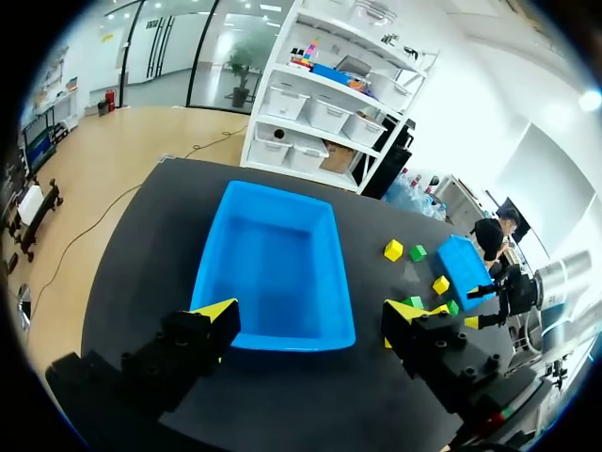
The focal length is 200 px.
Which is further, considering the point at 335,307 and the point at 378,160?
the point at 378,160

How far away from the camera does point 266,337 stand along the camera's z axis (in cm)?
16.0

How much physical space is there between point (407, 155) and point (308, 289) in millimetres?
1905

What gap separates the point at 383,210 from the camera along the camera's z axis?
0.548 metres

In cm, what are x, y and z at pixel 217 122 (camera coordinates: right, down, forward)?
(-121.1, -140.5, 211.4)

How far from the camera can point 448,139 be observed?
204.6 cm

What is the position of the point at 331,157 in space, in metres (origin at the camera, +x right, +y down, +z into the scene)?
(0.196, -0.668, 1.737)

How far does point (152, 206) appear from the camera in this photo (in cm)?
26.8

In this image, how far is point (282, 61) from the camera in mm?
1093

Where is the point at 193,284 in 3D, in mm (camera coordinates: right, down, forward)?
(-157, 73, 225)

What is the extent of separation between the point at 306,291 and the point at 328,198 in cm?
26.3

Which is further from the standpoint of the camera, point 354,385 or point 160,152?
point 160,152

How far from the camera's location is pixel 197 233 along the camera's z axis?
0.912 feet

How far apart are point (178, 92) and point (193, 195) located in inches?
128.31

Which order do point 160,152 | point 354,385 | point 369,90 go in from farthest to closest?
point 160,152, point 369,90, point 354,385

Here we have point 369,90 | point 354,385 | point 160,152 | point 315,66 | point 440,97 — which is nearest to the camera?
point 354,385

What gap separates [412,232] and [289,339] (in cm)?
50.6

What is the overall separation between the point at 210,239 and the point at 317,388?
0.226 m

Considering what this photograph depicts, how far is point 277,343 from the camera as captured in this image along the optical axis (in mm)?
160

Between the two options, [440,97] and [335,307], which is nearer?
[335,307]

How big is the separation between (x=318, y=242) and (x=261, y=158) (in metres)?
1.402

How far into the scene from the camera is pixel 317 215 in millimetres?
336

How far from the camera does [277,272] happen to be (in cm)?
28.7
